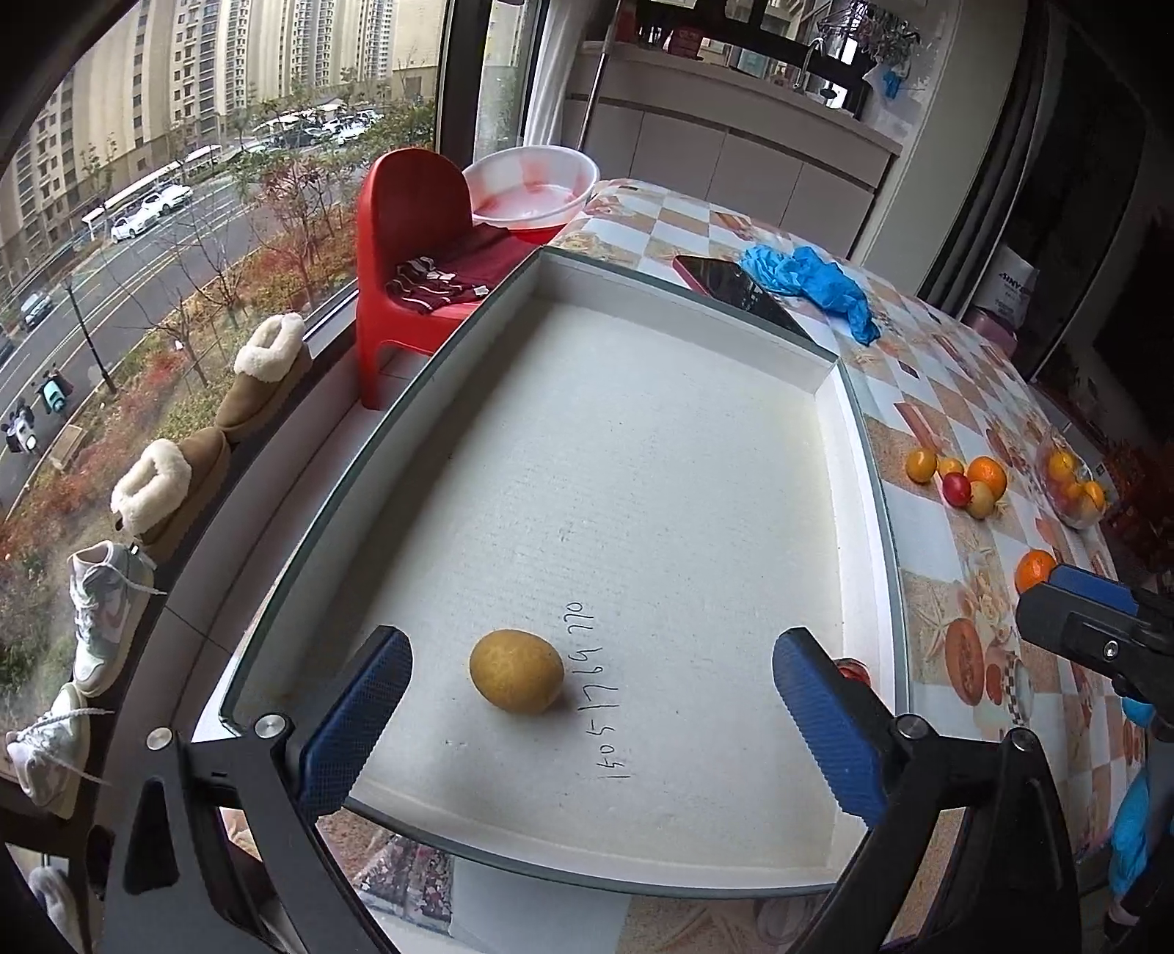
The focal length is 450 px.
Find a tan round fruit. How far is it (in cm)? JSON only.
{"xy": [515, 667], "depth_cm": 11.8}
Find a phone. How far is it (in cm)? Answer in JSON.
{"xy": [723, 279], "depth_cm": 34.9}
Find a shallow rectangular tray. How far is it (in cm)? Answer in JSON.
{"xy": [621, 468], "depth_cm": 20.1}
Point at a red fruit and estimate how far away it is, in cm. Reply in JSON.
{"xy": [955, 485], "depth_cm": 23.8}
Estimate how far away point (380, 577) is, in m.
0.148
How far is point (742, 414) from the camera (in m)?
0.244
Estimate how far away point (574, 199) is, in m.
1.047
